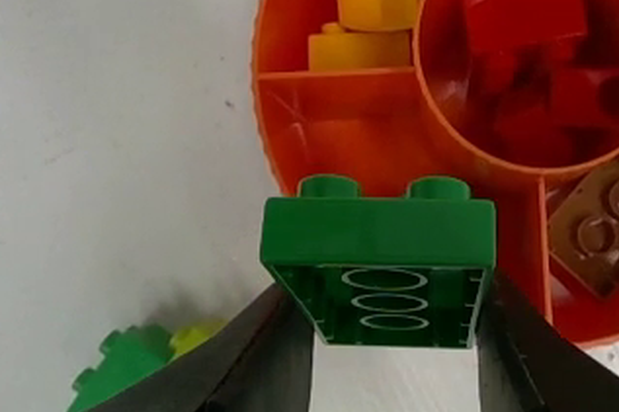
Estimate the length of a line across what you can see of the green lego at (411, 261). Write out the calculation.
Actual size ≈ 3.1 cm
Edge pixels: (262, 261), (495, 261)
Size in pixels = 495 - 262 = 233 px
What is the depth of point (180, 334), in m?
0.267
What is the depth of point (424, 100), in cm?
17.7
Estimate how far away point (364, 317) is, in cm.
14.8
